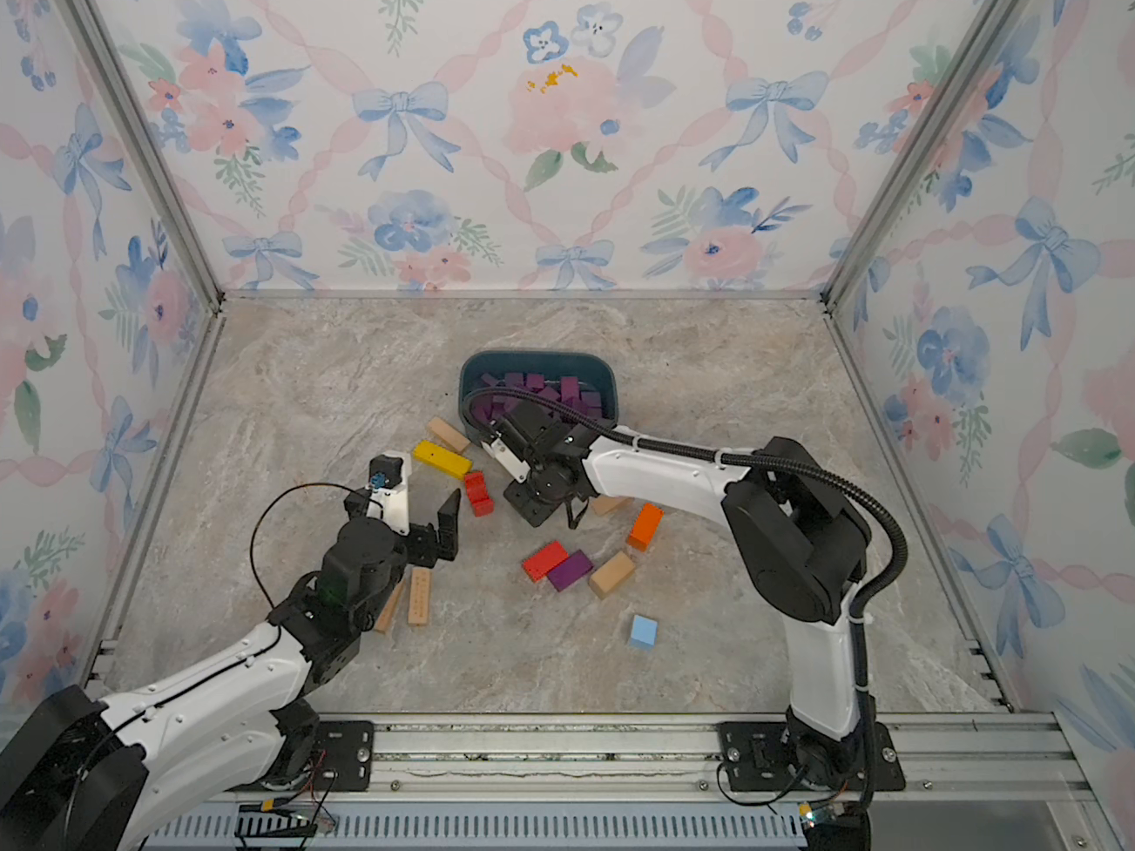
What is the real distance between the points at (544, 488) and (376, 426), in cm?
35.9
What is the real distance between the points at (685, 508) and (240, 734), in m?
0.465
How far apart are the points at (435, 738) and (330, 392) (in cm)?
54.7
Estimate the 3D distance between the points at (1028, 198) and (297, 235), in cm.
108.2
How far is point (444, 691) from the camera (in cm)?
80.7
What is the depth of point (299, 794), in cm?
72.4
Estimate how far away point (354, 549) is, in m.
0.632
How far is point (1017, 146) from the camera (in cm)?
84.3
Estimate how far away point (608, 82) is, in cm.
95.1
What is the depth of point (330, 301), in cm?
122.1
